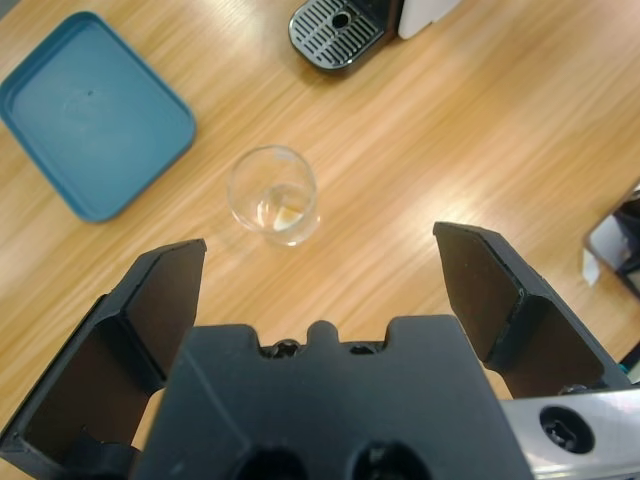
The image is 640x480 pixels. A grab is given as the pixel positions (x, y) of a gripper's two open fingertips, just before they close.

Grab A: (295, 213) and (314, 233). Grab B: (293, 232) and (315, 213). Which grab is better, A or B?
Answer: A

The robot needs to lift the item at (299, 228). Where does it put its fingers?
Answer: [[294, 212], [315, 233]]

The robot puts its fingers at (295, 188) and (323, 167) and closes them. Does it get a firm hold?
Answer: Yes

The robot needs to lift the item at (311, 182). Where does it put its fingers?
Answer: [[295, 181], [319, 164]]

